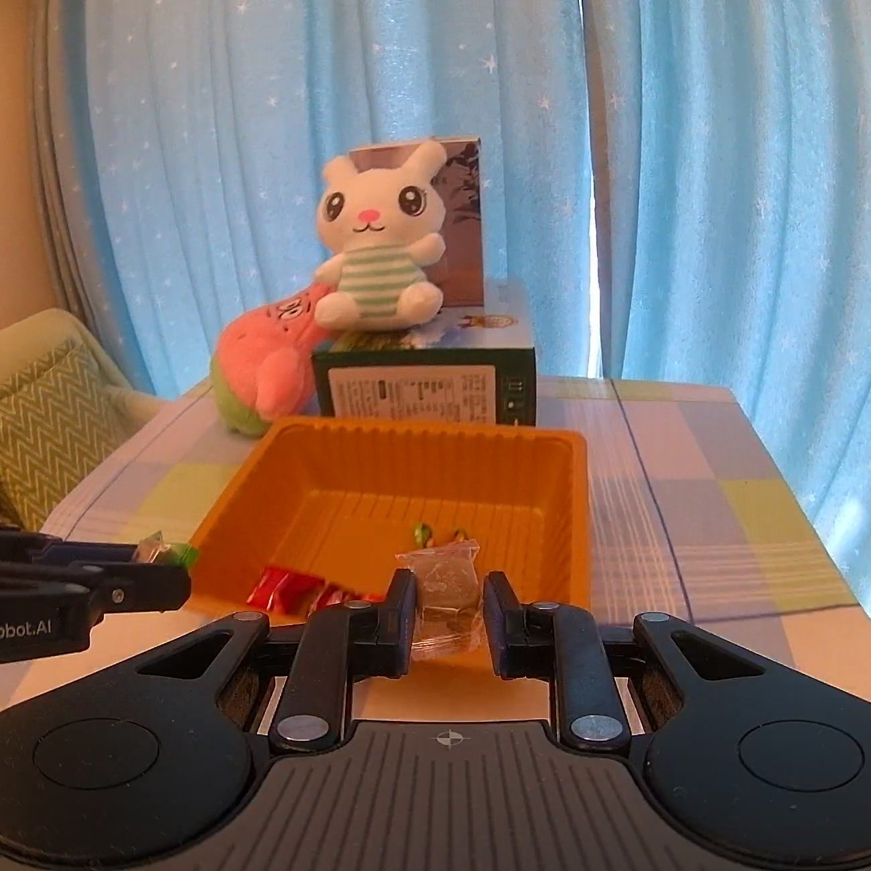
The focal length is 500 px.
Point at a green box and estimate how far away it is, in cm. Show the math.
Position in the image: (467, 367)
Endpoints: (321, 345), (535, 353)
Apparent size = sqrt((535 - 321)^2 + (353 - 345)^2) = 214 px
True size ≈ 19.2 cm
Distance from the camera = focal length * true size / apparent size = 500 * 19.2 / 214 = 44.9 cm
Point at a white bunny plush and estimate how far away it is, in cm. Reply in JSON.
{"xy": [381, 219], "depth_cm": 39.9}
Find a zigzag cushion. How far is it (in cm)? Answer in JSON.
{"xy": [49, 425], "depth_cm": 87.2}
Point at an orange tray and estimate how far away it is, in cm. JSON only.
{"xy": [329, 497], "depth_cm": 44.8}
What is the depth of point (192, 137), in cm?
74.8
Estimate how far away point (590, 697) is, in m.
0.064
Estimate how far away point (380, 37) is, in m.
0.539
